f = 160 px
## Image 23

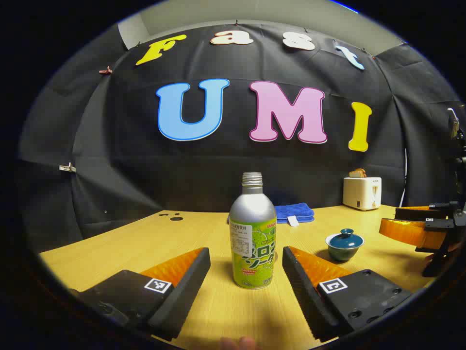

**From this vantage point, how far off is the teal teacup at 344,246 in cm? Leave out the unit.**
19.7

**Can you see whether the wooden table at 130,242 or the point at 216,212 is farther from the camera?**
point at 216,212

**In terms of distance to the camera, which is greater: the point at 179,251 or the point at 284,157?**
point at 284,157

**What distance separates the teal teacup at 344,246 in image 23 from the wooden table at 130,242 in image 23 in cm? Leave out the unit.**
49.8

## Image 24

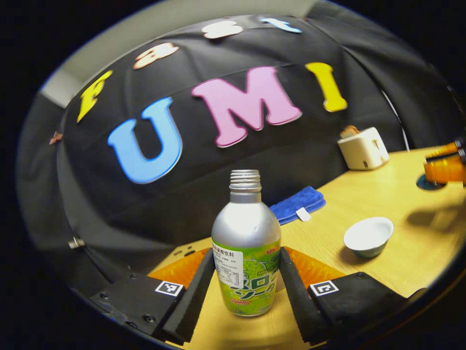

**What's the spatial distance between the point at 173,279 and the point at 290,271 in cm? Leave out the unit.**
8.4

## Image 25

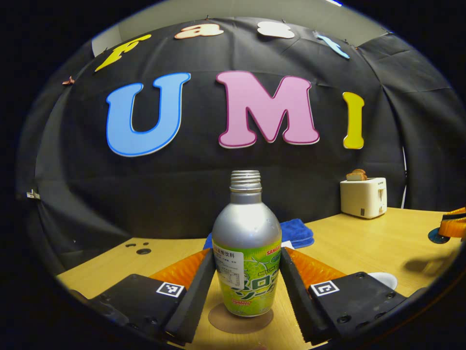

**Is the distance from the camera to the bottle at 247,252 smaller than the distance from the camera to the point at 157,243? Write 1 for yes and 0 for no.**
1

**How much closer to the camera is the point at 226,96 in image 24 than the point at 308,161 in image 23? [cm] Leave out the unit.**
8.3

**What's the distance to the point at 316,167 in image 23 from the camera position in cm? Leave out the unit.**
56.4

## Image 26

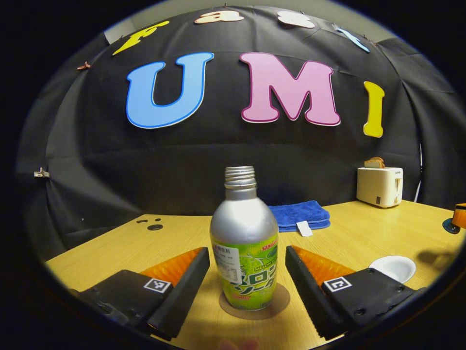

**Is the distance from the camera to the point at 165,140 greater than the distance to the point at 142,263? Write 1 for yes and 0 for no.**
1

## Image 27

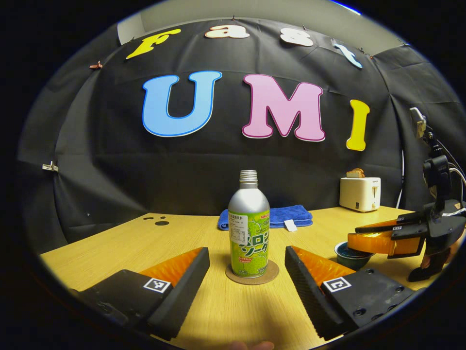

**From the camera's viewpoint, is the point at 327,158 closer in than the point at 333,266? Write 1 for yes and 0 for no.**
0

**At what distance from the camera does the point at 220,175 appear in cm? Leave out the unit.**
57.7

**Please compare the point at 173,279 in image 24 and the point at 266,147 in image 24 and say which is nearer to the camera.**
point at 173,279 in image 24

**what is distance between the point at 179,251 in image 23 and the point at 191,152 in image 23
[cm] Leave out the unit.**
39.5

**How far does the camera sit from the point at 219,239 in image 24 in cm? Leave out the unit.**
11.0

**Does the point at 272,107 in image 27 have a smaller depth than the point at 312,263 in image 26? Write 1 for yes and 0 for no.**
0

